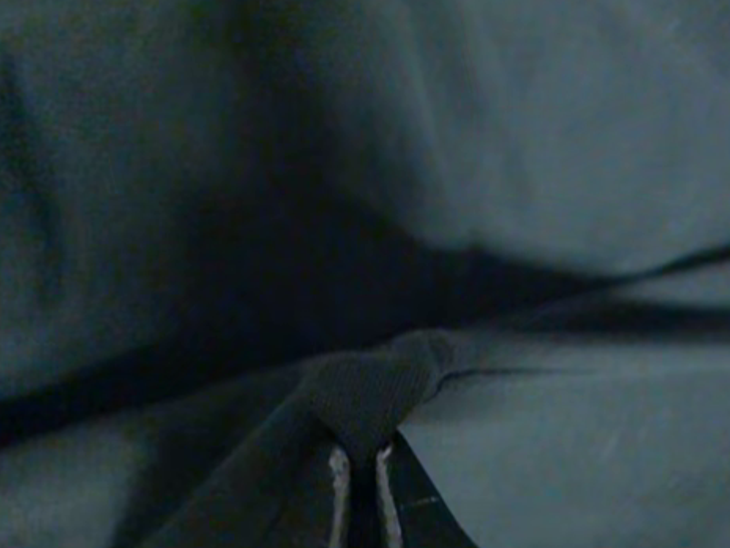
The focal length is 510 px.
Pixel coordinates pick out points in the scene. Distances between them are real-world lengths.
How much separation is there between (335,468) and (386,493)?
0.035 ft

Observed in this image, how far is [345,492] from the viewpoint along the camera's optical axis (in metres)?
0.07

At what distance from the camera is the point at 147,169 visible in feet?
0.54

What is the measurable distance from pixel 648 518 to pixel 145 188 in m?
0.21

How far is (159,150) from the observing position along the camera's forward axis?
164 millimetres

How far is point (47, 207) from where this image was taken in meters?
0.16

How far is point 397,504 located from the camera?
0.211ft

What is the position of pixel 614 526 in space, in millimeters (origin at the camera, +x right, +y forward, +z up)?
(93, 188, -94)

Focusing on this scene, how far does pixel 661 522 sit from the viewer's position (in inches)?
7.44

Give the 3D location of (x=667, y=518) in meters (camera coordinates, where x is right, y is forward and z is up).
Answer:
(0.113, 0.189, -0.092)

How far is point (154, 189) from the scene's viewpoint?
164 mm

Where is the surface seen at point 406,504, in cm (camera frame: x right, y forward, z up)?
(0.5, 6.4, -2.9)

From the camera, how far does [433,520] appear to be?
0.199 feet

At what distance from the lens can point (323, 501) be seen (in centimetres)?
6.6
